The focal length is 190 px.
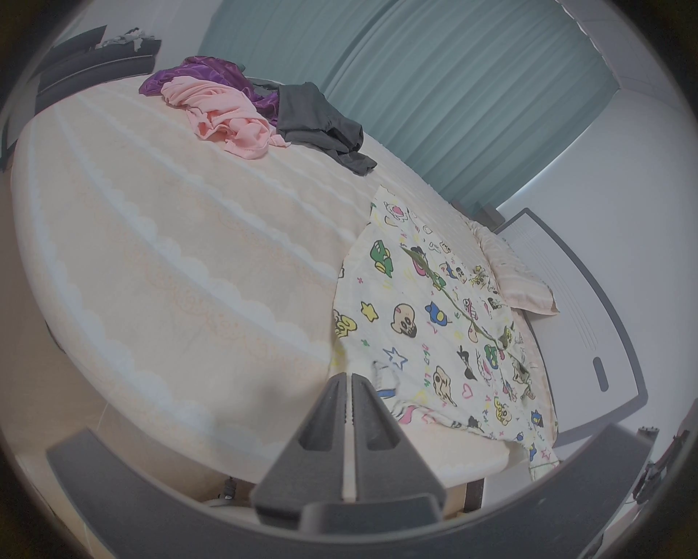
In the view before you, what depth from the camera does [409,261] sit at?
269mm

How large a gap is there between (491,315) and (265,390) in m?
0.54

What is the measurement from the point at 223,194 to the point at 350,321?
0.18 meters

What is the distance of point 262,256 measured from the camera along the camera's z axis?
0.15 meters

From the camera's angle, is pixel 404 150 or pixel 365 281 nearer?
pixel 365 281

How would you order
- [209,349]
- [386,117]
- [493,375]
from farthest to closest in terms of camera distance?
[386,117], [493,375], [209,349]

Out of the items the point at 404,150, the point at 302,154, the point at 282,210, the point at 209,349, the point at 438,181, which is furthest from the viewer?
the point at 438,181

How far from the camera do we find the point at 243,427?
0.08 meters

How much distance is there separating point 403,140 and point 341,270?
61.36 inches

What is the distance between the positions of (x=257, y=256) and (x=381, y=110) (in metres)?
1.61

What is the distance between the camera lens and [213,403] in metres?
0.08

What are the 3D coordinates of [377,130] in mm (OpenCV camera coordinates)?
(228, -1159, 1222)

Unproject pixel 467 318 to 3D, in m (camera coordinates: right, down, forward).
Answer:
(0.220, 0.071, 0.306)

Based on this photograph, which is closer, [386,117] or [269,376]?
[269,376]

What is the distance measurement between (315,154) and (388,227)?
22.7 cm

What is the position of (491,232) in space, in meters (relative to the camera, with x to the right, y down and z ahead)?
(0.937, -0.305, 1.025)

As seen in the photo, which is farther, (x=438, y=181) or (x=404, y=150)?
(x=438, y=181)

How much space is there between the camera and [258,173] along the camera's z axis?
0.698 feet

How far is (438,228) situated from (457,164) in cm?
124.8

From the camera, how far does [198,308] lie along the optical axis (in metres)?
0.10

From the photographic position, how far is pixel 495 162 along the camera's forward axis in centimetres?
116.1

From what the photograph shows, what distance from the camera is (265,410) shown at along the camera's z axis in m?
0.10

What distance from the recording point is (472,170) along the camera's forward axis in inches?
50.17
